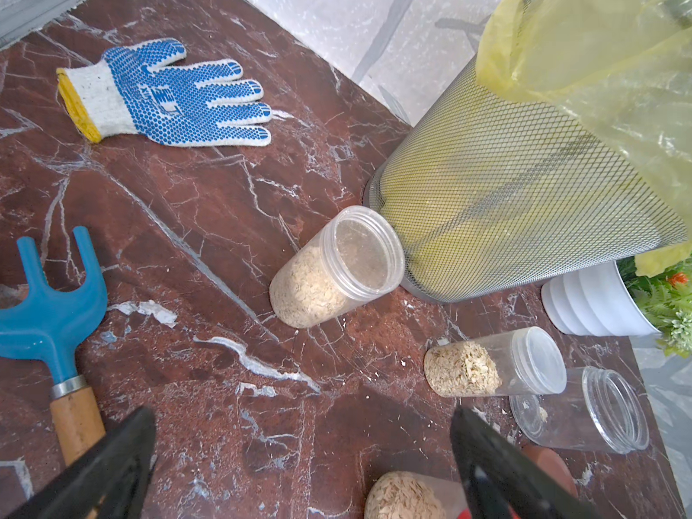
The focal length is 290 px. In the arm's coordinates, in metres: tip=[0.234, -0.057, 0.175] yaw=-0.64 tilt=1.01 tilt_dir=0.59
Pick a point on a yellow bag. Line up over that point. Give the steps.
Yellow bag: pixel (623, 62)
Where the gripper would land: (205, 416)
Error right in the picture: about 0.146 m
Error up in the picture: about 0.159 m
Picture right, in the arm's axes = (cos(yaw), sin(yaw)) = (cos(-0.64), sin(-0.64)) = (0.802, -0.597)
Picture up, in the arm's axes = (-sin(yaw), cos(yaw)) = (0.597, 0.802)
Move = error right * picture right + error up * picture up = 0.146 * (0.802, -0.597) + 0.159 * (0.597, 0.802) = (0.212, 0.040) m
New position = tip + move = (0.234, -0.057) + (0.212, 0.040) = (0.446, -0.017) m
Distance to move = sqrt(0.212^2 + 0.040^2) = 0.216 m
Lined up before the move (within 0.02 m)? 0.216 >= 0.02, so no
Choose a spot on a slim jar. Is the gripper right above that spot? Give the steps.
Slim jar: pixel (594, 417)
Where the gripper would land: (205, 416)
Error right in the picture: about 0.391 m
Error up in the picture: about -0.006 m
Picture right, in the arm's axes = (cos(yaw), sin(yaw)) = (cos(-0.64), sin(-0.64)) = (0.802, -0.597)
Picture up, in the arm's axes = (-sin(yaw), cos(yaw)) = (0.597, 0.802)
Move = error right * picture right + error up * picture up = 0.391 * (0.802, -0.597) + (-0.006) * (0.597, 0.802) = (0.310, -0.238) m
New position = tip + move = (0.234, -0.057) + (0.310, -0.238) = (0.544, -0.295) m
Distance to move = sqrt(0.310^2 + (-0.238)^2) = 0.391 m
Lined up (within 0.02 m)? 0.391 >= 0.02, so no
